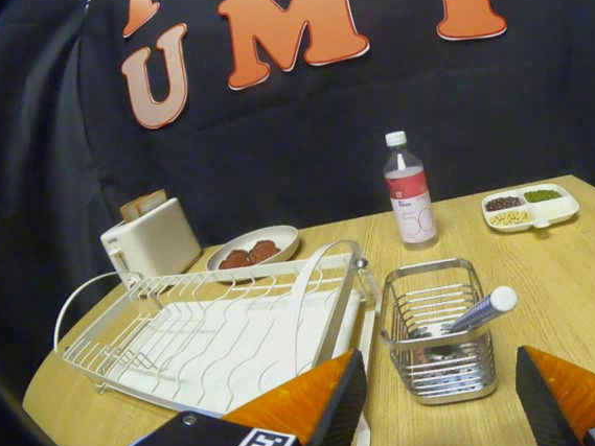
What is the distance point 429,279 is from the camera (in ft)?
1.28

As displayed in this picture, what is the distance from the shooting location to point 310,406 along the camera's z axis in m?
0.10

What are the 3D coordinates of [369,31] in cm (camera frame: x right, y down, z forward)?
(11.1, -45.7, 60.7)

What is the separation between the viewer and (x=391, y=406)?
0.762ft

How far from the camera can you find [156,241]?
65.1 cm

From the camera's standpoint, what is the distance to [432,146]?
66.0 cm

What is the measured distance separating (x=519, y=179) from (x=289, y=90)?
564 millimetres

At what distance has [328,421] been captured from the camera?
92 millimetres

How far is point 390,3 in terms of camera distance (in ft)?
1.86

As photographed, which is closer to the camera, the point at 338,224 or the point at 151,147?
the point at 338,224

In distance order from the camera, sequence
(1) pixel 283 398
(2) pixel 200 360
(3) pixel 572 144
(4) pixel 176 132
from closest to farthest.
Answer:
(1) pixel 283 398 → (2) pixel 200 360 → (3) pixel 572 144 → (4) pixel 176 132

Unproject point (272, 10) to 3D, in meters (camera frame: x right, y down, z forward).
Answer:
(-0.115, -0.543, 0.655)

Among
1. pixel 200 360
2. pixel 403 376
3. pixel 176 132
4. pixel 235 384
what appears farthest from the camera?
pixel 176 132

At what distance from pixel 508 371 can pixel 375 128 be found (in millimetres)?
600

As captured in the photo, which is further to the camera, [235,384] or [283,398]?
[235,384]

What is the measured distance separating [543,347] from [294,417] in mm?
236

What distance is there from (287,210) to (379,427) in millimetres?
657

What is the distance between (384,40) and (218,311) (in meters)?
0.65

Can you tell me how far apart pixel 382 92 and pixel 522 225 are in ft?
1.41

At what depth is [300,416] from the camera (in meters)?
0.10

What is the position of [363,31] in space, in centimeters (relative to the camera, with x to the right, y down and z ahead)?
(9.8, -45.8, 61.1)

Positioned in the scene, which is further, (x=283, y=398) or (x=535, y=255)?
(x=535, y=255)

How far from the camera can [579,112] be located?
1.673ft
